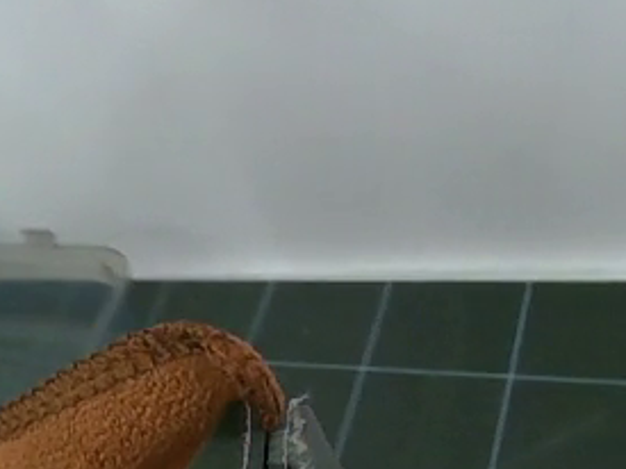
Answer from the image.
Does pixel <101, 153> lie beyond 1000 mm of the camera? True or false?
false
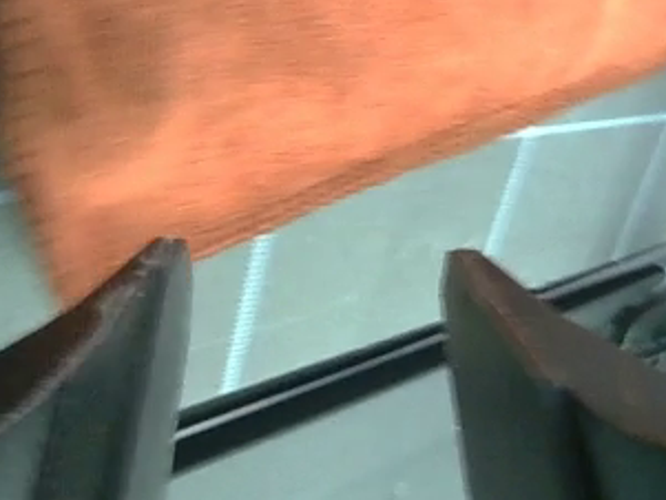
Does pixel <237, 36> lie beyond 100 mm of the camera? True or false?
true
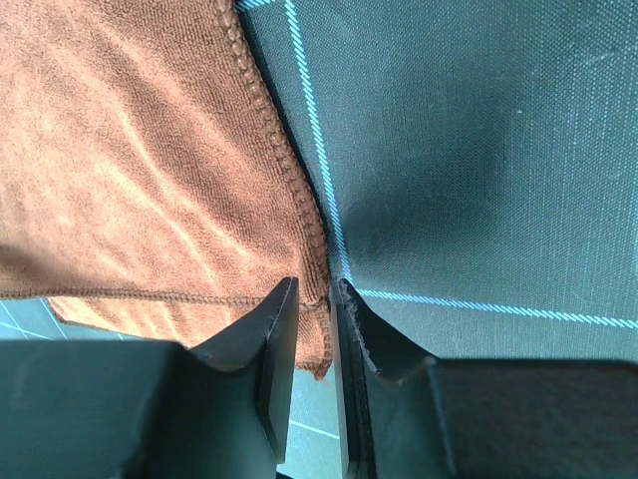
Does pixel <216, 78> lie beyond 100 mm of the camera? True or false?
true
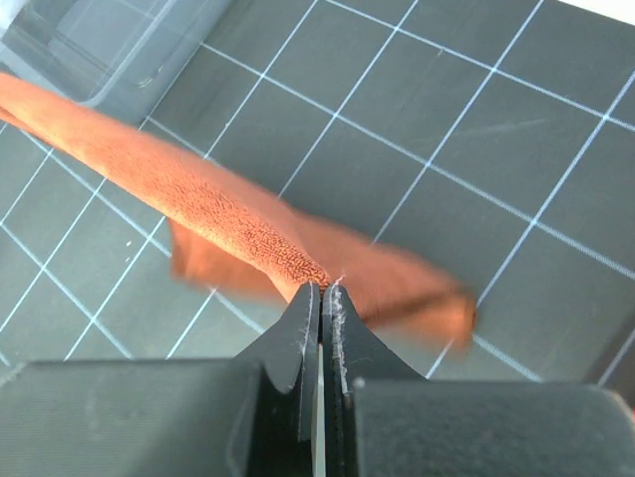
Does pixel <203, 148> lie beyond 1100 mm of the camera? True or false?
false
